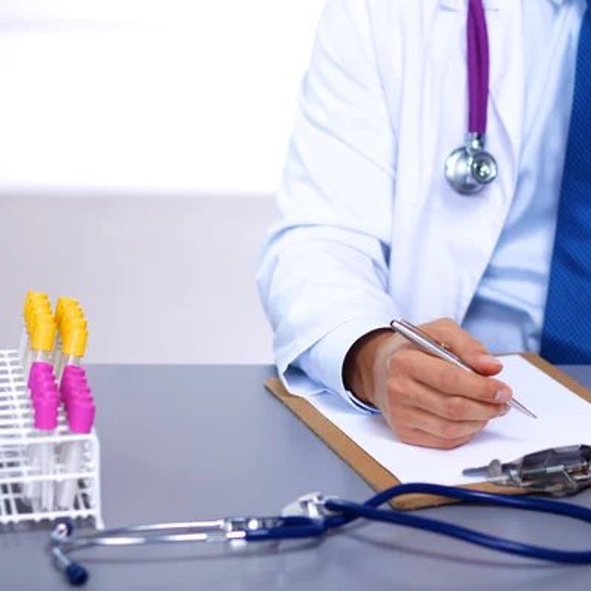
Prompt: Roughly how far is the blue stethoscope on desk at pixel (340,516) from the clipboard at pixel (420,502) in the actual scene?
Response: 0.07 m

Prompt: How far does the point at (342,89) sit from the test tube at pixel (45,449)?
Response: 0.75 m

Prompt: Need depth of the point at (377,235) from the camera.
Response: 1.86 m

